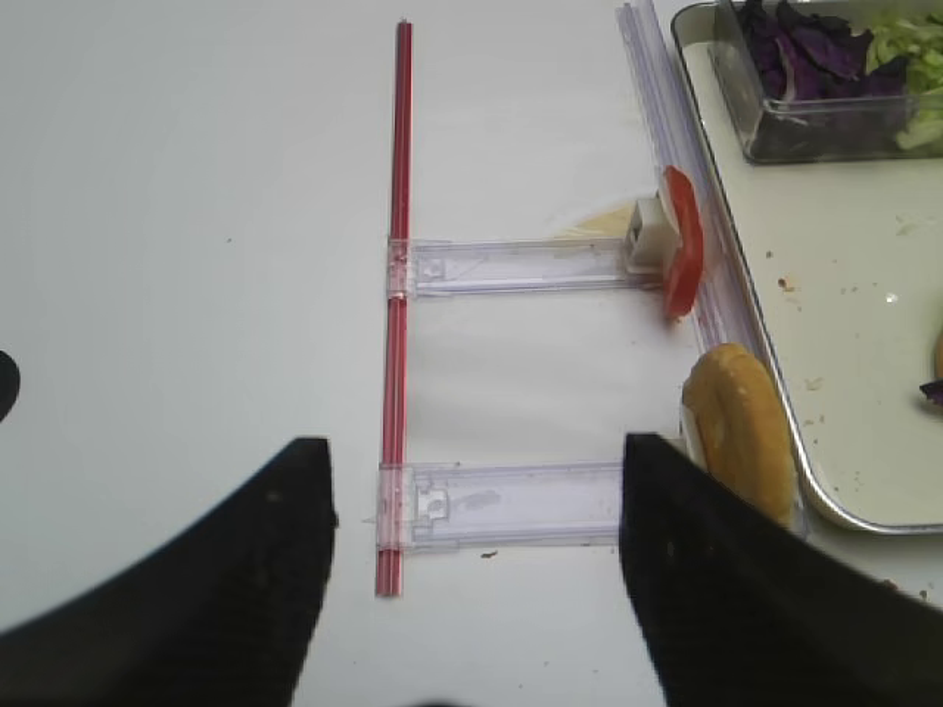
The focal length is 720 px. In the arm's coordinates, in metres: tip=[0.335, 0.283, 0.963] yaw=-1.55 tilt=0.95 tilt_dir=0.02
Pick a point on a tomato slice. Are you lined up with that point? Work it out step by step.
Tomato slice: at (681, 264)
Going straight down, the gripper lands at: (478, 666)
Gap right in the image ≈ 0.102 m
Gap up in the image ≈ 0.168 m
Image right, in the arm's axes = (cos(yaw), sin(yaw)) = (cos(-1.55), sin(-1.55)) = (0.021, -1.000)
Image up, in the arm's axes = (-sin(yaw), cos(yaw)) = (1.000, 0.021)
Move = gap right × image right + gap up × image up = 0.102 × (0.021, -1.000) + 0.168 × (1.000, 0.021) = (0.170, -0.098) m
Goal = tip + move = (0.335, 0.283) + (0.170, -0.098) = (0.505, 0.185) m
Distance to move = √(0.170² + (-0.098)²) = 0.196 m
Lined up (within 0.02 m)? 0.196 ≥ 0.02, so no
